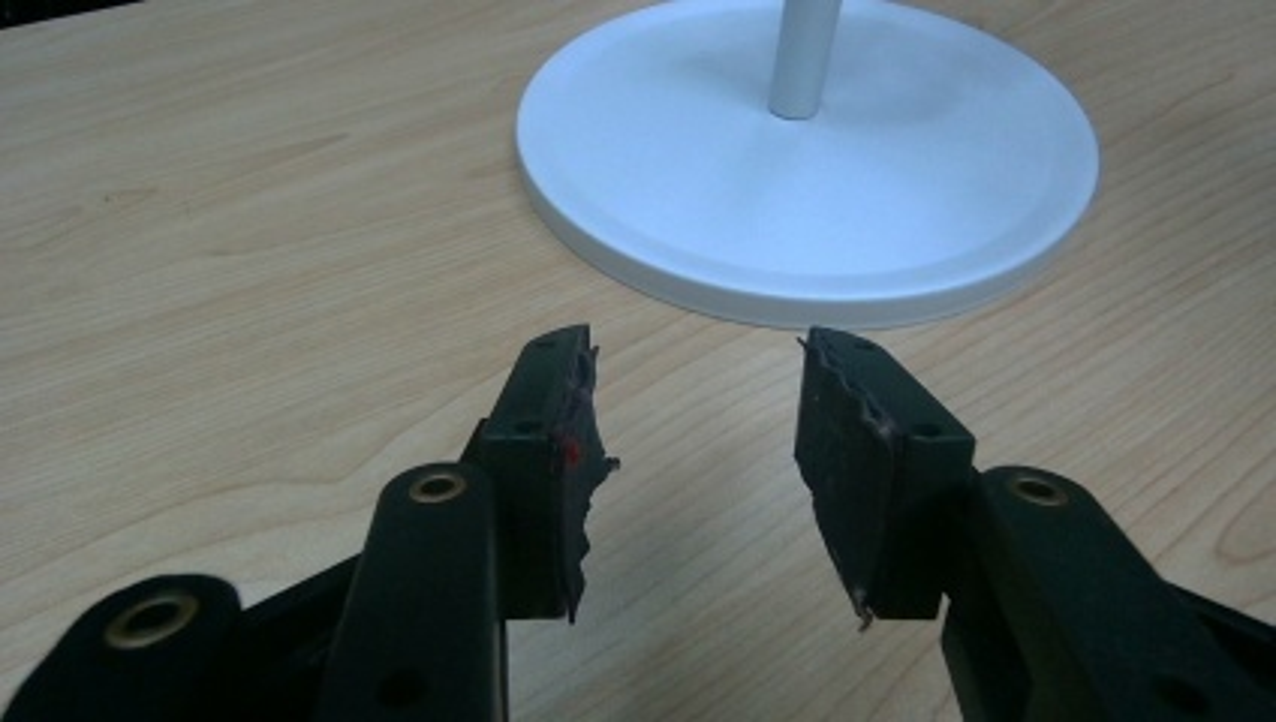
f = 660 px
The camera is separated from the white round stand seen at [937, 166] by 222 mm.
